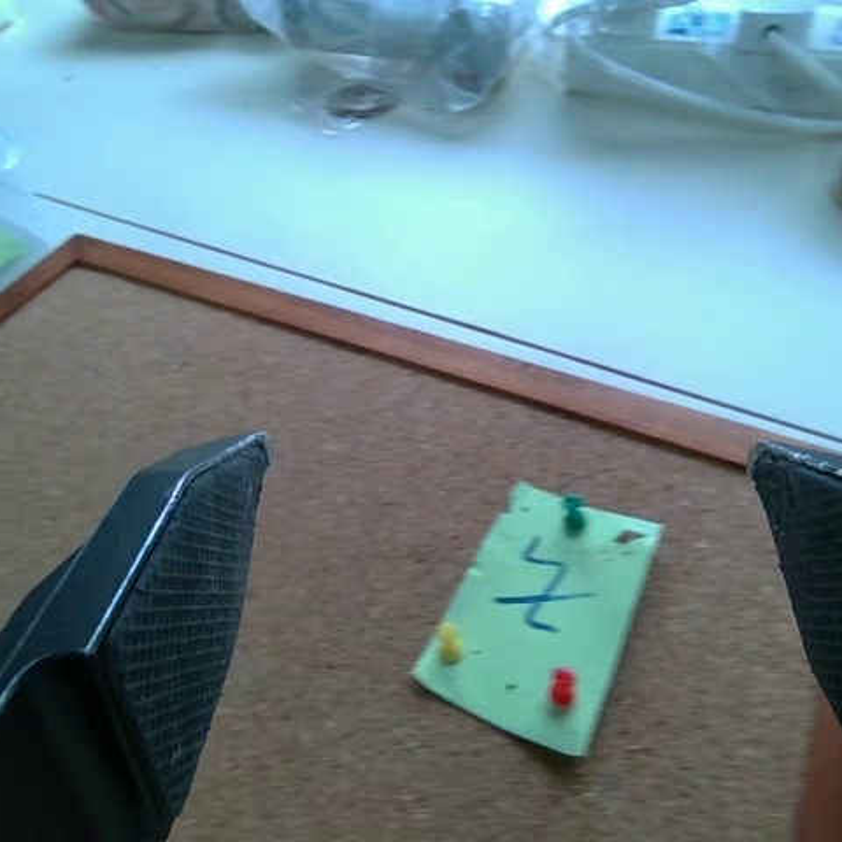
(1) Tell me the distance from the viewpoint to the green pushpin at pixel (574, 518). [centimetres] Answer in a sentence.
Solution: Measured from the camera, the green pushpin at pixel (574, 518) is 21.9 centimetres away.
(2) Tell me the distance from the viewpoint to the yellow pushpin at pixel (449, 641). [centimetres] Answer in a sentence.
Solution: Measured from the camera, the yellow pushpin at pixel (449, 641) is 19.8 centimetres away.
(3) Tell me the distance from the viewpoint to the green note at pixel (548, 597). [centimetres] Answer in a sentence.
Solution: Measured from the camera, the green note at pixel (548, 597) is 20.6 centimetres away.
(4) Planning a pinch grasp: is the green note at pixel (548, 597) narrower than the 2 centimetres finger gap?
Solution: No
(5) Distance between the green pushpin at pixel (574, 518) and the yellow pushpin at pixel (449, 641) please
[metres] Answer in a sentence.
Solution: The actual distance between the green pushpin at pixel (574, 518) and the yellow pushpin at pixel (449, 641) is close to 0.056 metres.
